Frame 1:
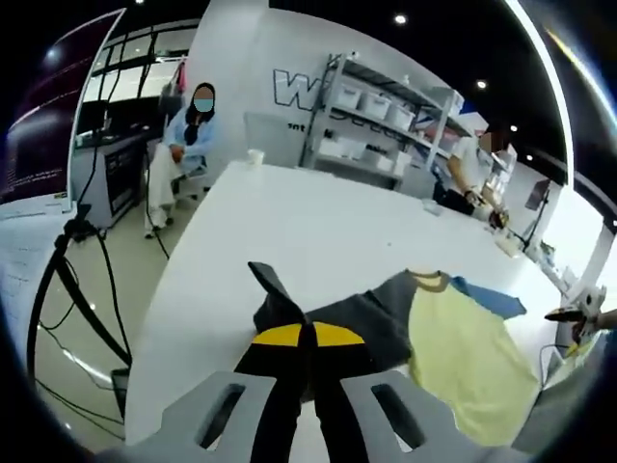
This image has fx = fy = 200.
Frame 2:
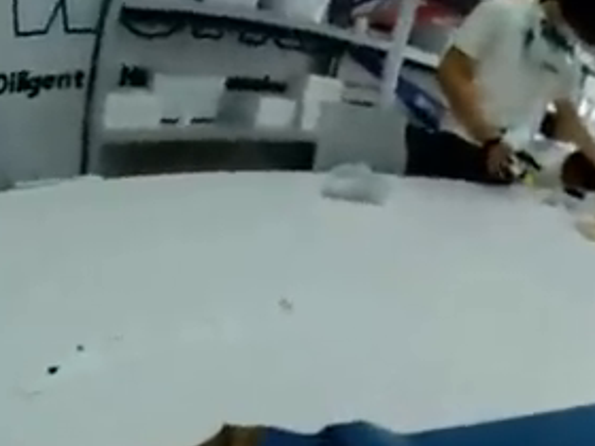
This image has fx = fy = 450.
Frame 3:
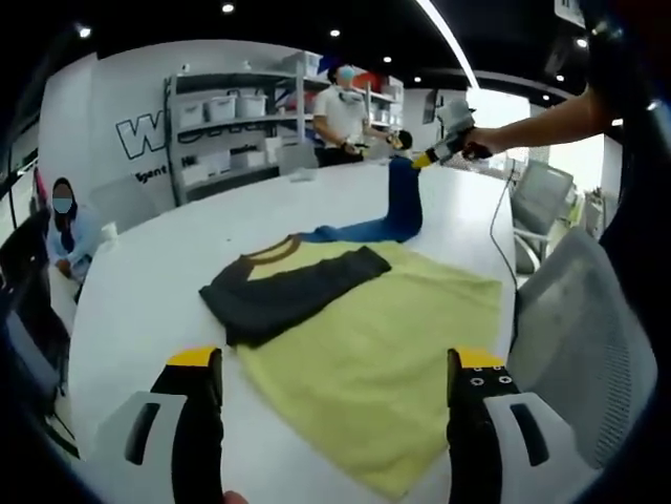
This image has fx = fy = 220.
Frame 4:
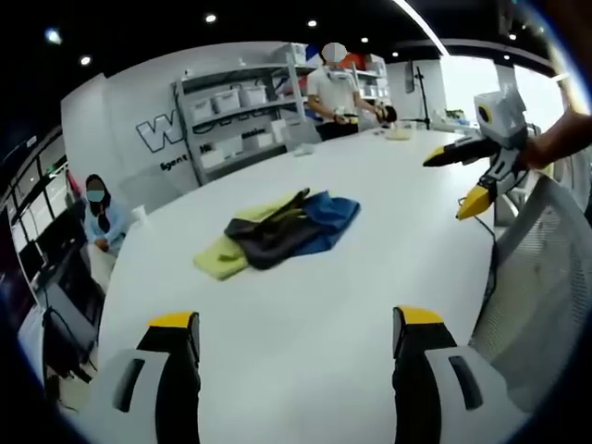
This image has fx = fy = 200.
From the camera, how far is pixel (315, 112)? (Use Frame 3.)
1.5 m

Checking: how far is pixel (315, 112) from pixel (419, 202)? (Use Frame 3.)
1.4 m

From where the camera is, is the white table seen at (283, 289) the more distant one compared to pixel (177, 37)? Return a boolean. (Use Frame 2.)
false

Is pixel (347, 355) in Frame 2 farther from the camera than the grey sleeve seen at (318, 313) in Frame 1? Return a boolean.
true

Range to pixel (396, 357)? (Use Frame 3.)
0.2 m

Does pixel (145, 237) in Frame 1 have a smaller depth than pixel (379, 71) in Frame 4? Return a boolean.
true

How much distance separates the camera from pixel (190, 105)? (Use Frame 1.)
1.3 m

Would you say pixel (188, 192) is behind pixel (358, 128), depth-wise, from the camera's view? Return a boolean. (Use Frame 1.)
false

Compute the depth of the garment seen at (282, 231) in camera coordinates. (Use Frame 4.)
0.4 m

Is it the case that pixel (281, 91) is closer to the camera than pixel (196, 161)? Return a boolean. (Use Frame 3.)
false

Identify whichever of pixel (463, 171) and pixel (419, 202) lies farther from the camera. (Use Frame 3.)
pixel (463, 171)

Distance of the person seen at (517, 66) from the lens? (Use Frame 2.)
1.3 m

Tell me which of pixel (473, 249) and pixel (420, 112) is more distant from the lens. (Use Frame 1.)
pixel (420, 112)

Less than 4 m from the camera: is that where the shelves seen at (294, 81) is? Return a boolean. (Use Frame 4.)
true

